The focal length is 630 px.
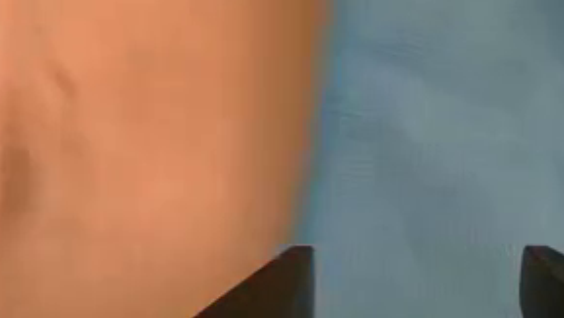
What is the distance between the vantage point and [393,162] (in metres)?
0.158

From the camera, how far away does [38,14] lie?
15.4 centimetres

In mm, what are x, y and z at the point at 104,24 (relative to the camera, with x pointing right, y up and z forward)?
(-41, 32, 156)

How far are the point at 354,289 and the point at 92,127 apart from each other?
7.0 cm

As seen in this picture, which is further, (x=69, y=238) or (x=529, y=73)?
(x=529, y=73)

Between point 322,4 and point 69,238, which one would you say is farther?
point 322,4

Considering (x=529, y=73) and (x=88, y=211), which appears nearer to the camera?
(x=88, y=211)

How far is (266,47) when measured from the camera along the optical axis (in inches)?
6.32

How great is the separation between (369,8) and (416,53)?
1.7cm

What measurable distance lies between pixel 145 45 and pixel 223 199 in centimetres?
4.1

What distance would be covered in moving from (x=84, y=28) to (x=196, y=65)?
26 millimetres

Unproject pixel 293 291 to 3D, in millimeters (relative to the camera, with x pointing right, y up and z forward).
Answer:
(2, -18, 87)

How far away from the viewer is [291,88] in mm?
159

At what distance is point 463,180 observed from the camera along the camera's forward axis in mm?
160

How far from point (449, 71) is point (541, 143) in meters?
0.032

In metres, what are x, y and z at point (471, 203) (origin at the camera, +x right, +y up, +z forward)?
(0.049, -0.012, 0.159)

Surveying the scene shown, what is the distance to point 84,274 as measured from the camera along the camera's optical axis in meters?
0.142

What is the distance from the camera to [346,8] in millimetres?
166

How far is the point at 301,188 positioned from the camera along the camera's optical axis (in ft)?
0.502

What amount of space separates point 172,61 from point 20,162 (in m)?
0.040

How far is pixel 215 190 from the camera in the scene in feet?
0.492
